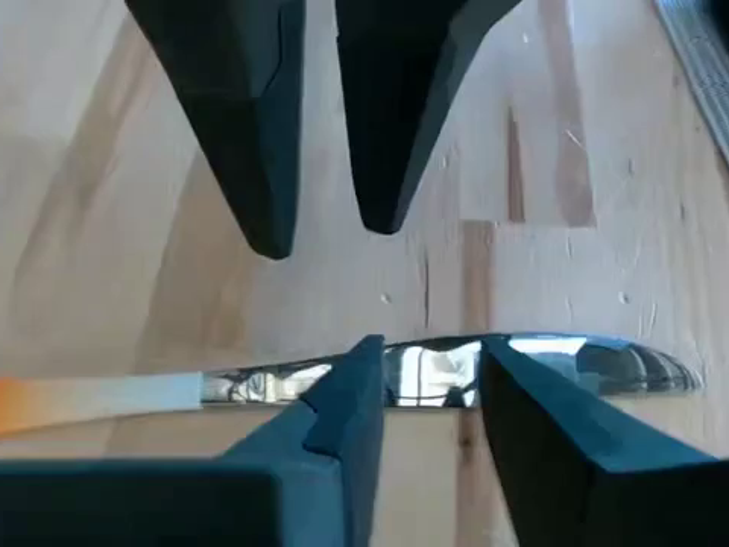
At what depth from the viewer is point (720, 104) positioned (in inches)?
6.64

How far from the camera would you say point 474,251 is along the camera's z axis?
0.148 meters

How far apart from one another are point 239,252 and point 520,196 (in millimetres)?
90

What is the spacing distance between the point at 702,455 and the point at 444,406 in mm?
74

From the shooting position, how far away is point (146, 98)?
181 millimetres

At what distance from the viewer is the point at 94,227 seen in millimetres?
157

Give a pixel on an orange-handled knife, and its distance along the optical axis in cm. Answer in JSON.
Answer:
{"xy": [407, 374], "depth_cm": 13.3}

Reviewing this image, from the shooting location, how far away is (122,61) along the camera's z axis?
0.621 ft

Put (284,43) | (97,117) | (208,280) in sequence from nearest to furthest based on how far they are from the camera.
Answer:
(284,43), (208,280), (97,117)

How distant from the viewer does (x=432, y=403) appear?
0.129m

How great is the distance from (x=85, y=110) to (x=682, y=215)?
20.6 cm

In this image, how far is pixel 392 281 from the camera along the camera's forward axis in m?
0.145

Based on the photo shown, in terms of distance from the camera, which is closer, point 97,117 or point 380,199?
point 380,199

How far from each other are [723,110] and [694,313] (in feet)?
0.274

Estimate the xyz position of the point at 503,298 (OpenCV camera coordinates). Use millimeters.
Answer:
(41, 7, 141)

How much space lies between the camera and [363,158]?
135mm

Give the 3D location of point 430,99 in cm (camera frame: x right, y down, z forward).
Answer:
(1.6, -4.3, 12.0)

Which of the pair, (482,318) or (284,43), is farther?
(482,318)
